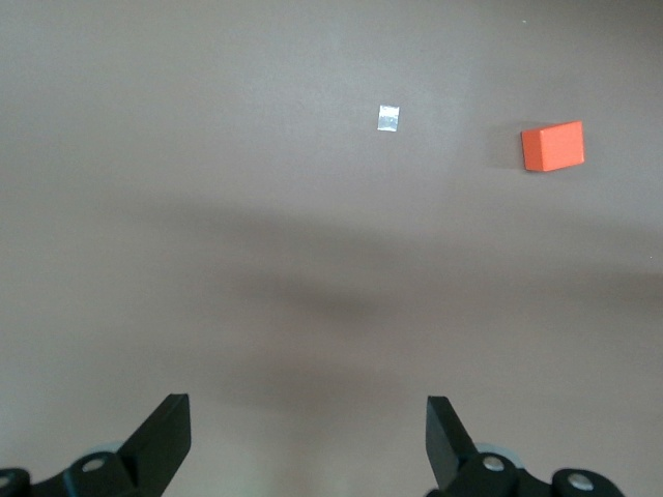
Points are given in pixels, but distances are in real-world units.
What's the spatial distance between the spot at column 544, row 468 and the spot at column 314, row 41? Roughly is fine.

71 centimetres.

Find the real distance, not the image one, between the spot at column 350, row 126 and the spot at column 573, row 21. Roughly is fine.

29 centimetres.

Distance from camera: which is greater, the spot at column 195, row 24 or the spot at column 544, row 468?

The spot at column 544, row 468.

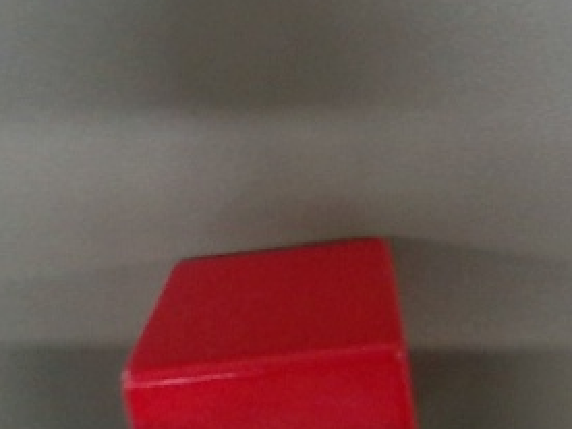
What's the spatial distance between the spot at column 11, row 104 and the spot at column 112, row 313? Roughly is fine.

5 centimetres.

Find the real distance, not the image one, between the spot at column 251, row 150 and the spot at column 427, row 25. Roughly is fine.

5 centimetres.

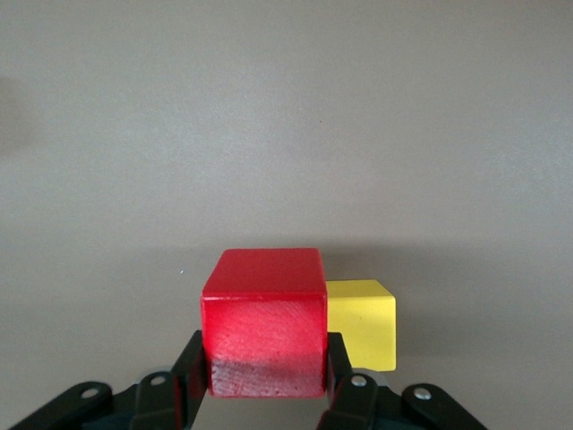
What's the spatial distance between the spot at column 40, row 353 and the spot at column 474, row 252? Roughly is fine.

35 centimetres.

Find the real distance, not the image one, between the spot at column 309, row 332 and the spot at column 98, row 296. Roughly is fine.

21 centimetres.

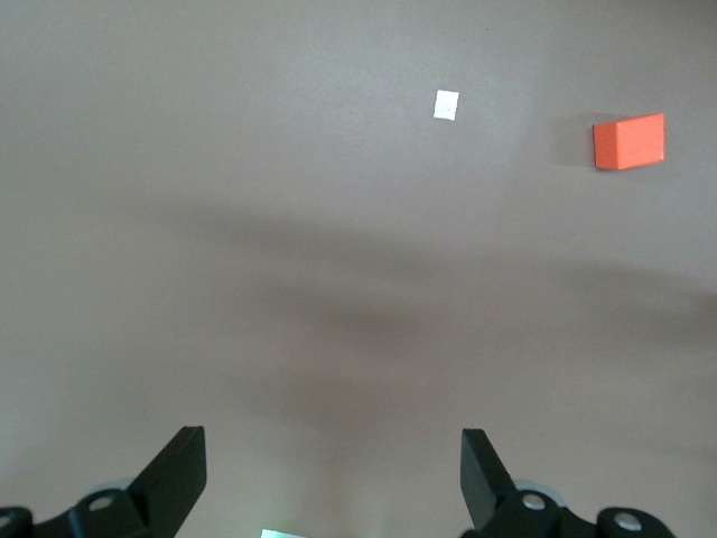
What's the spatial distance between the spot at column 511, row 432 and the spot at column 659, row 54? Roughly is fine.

49 centimetres.

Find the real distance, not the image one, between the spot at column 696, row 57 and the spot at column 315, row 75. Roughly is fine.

42 centimetres.

